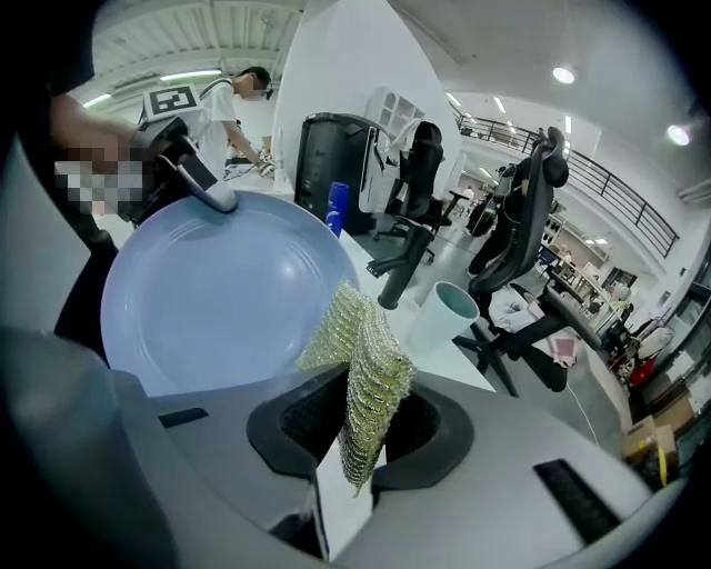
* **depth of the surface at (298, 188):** 146.3 cm
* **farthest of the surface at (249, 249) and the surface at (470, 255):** the surface at (470, 255)
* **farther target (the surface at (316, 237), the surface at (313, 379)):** the surface at (316, 237)
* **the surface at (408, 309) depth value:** 36.1 cm
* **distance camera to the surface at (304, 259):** 20.1 cm
